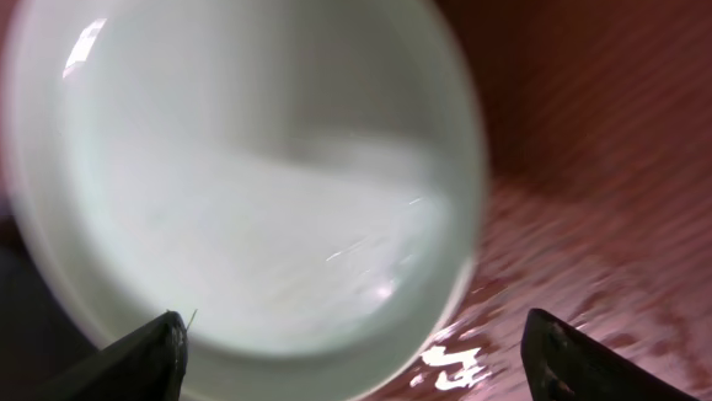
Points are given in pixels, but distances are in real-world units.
Operator: Distance, point 231,361 to point 161,166? Round it.
Robot: 4 inches
Operator: Can you tell how far point 258,38 is from the camera? Round it.
Robot: 6 inches
Operator: What's the z-distance of point 161,166 from the camera? Round it.
Robot: 6 inches
Operator: Calculate the distance from point 244,87 to point 605,134. Round it.
Robot: 5 inches
Operator: What's the depth of point 301,14 in this frame? Round it.
Robot: 5 inches
Operator: What distance separates point 244,87 from the camera? Round it.
Robot: 6 inches
Operator: Give the depth of point 271,284 relative to the camera. Round it.
Robot: 7 inches
Operator: distance from camera to point 231,361? Round it.
Robot: 7 inches
